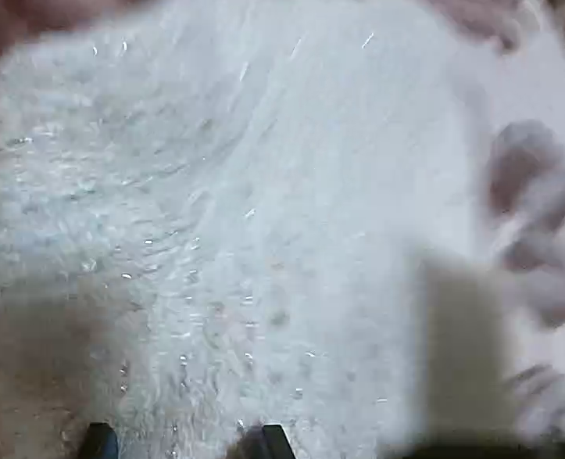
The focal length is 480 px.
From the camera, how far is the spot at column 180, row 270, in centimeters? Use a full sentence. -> In camera coordinates, the spot at column 180, row 270 has a depth of 16.2 centimeters.
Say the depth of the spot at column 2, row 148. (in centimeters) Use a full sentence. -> Seen from the camera, the spot at column 2, row 148 lies at a depth of 14.7 centimeters.
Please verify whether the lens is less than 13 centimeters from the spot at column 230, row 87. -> no
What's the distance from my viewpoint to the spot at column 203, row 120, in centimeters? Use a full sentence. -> Looking through the camera, the spot at column 203, row 120 is about 19.4 centimeters away.
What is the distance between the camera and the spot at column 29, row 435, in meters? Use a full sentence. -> The distance between the lens and the spot at column 29, row 435 is 0.118 meters.
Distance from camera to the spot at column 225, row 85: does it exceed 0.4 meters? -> no
